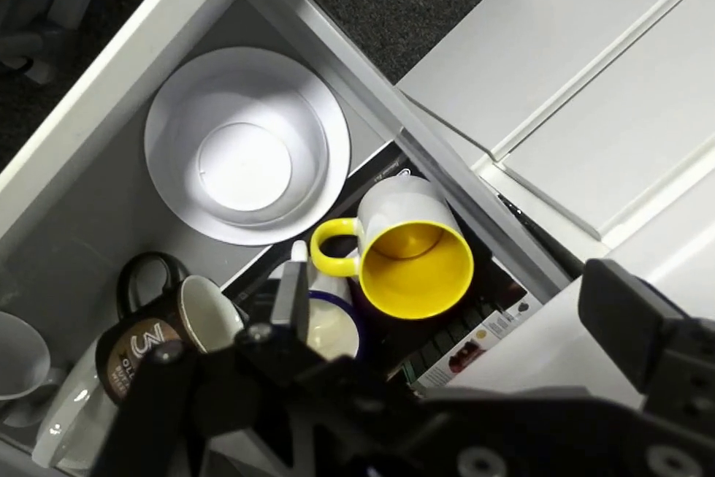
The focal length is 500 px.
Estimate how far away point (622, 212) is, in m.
0.32
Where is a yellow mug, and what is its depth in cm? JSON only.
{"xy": [403, 242], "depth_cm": 44.0}
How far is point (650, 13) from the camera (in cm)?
45.8
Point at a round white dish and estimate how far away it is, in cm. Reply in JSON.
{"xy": [246, 148], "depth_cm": 36.9}
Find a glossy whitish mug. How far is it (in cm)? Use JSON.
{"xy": [70, 413], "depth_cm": 40.2}
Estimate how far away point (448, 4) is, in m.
1.06
